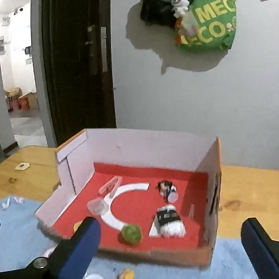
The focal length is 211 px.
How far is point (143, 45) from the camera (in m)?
1.089
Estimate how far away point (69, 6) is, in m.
0.850
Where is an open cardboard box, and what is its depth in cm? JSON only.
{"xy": [138, 146], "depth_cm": 41.1}
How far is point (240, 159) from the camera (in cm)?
135.2
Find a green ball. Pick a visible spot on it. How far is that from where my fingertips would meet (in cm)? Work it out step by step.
Where the fingertips would meet: at (171, 225), depth ≈ 12.9 cm
Green ball: at (131, 233), depth ≈ 27.6 cm
Forward = object depth − fingertip depth = 27.6 − 12.9 = 14.7 cm
Right of the fingertips ≈ -5.4 cm
Down from the fingertips ≈ 5.4 cm
Straight-line distance = √(forward² + right² + down²) = √(14.7² + (-5.4)² + 5.4²) = 16.6 cm
